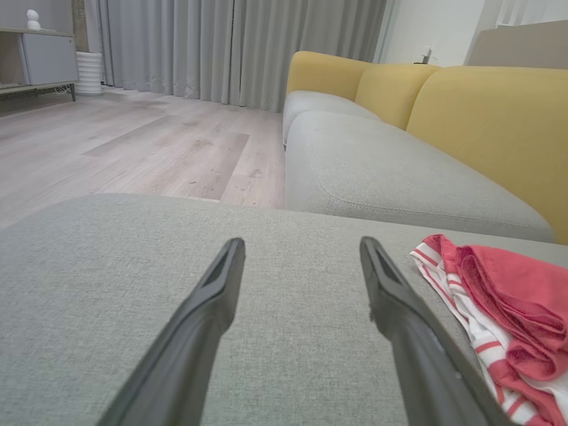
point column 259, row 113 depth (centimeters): 317.9
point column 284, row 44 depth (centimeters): 318.0
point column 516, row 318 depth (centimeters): 18.0
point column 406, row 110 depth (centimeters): 152.7
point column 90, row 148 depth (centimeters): 151.3
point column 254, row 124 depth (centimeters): 263.0
